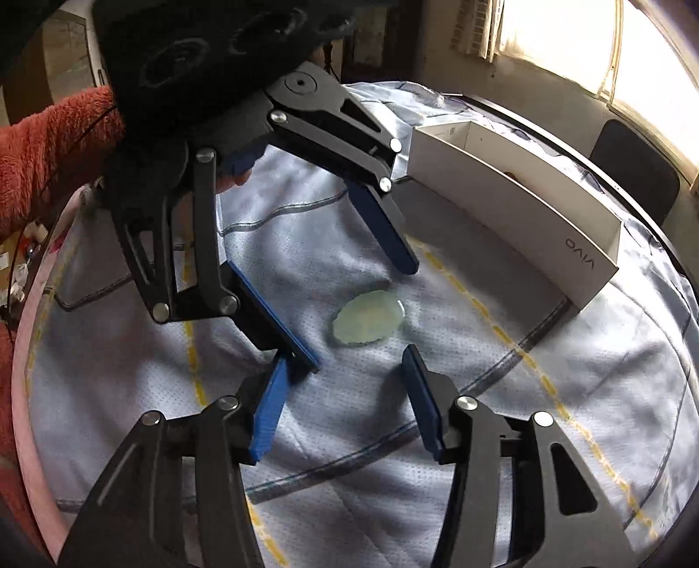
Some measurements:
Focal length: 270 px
Question: am i right that point [175, 456] is further from camera than point [164, 244]
(A) No
(B) Yes
Answer: (A)

Question: Need depth of point [458, 220] from the camera.
(A) 9 cm
(B) 39 cm
(C) 18 cm
(D) 4 cm
Answer: (C)

Question: Looking at this photo, what's the depth of point [221, 84]?
(A) 4 cm
(B) 6 cm
Answer: (B)

Question: What is the distance between the camera and point [286, 143]?
(A) 21 cm
(B) 11 cm
Answer: (B)

